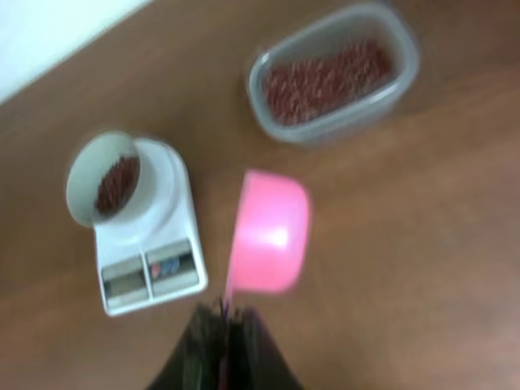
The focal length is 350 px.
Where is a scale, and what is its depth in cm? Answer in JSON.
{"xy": [151, 263], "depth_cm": 43.1}
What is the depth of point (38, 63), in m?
0.69
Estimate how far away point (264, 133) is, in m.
0.43
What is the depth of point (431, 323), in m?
0.31
